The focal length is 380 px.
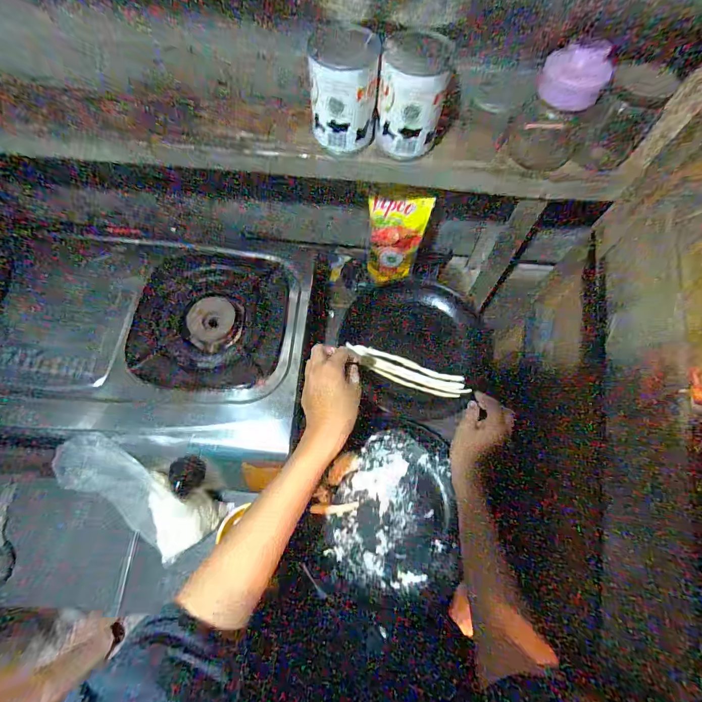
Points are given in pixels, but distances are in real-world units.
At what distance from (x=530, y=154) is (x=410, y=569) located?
57.4cm

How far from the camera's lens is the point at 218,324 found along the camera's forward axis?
0.577 metres

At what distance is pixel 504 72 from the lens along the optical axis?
0.449 metres

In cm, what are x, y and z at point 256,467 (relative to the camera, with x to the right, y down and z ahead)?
(-14.1, 17.4, 57.0)

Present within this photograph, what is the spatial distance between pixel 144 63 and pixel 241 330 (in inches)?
13.36

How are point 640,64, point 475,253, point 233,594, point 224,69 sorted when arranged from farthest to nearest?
point 475,253 → point 224,69 → point 640,64 → point 233,594

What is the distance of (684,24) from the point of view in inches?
14.22

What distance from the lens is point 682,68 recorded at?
1.213 feet

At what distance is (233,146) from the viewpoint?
0.535m

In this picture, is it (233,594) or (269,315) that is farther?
(269,315)

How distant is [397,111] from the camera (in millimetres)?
408

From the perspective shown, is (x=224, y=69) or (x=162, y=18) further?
(x=224, y=69)

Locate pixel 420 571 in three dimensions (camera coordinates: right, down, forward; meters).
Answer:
(0.096, 0.304, 0.527)

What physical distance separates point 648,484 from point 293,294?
0.467m

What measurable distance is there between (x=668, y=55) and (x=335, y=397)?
0.480 meters

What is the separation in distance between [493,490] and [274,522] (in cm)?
23.9

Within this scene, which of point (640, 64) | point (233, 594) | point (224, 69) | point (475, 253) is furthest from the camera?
point (475, 253)

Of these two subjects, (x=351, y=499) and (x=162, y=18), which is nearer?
(x=162, y=18)

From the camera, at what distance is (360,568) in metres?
0.529

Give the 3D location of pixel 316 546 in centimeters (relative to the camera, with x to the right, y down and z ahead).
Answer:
(-4.8, 27.2, 53.1)

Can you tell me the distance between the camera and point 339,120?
41.9 centimetres

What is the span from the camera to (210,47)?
46.2cm

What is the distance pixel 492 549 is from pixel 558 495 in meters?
0.090
